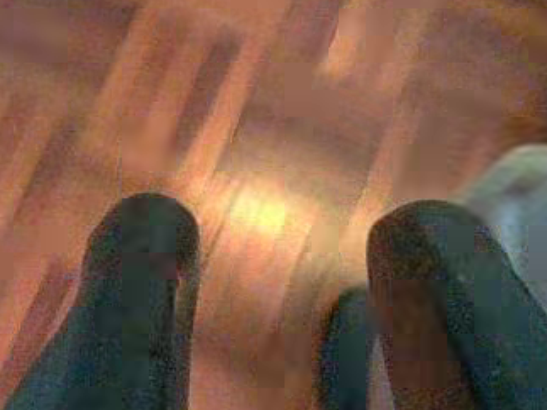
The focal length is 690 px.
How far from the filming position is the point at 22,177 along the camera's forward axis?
1.999 ft

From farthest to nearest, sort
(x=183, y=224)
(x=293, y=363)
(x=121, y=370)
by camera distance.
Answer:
(x=293, y=363) → (x=183, y=224) → (x=121, y=370)

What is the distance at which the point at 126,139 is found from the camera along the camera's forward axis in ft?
2.018

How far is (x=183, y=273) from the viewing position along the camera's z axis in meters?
0.084

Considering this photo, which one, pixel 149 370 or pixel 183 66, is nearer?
pixel 149 370

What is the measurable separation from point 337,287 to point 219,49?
0.239m

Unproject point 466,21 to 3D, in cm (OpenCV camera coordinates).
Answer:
(17.4, -16.6, 63.1)

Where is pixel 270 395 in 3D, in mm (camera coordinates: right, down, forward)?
(-4, 163, 586)

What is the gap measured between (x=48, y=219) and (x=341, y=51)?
30.4 cm

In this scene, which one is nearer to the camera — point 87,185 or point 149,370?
point 149,370

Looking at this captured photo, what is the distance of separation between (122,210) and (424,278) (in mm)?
44

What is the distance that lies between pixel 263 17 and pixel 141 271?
0.582m

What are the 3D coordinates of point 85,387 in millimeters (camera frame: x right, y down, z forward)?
(-17, 16, 60)

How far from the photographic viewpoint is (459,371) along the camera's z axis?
0.230 feet

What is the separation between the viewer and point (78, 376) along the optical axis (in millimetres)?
61

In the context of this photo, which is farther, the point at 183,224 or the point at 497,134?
the point at 497,134

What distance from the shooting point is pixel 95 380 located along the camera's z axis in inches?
2.40

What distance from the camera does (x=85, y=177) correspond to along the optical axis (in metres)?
0.610

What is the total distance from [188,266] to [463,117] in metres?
0.567

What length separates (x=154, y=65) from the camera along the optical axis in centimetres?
62.5

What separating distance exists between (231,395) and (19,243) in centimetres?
23.0

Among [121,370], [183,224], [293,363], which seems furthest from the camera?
[293,363]

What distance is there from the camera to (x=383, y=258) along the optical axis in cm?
10.3
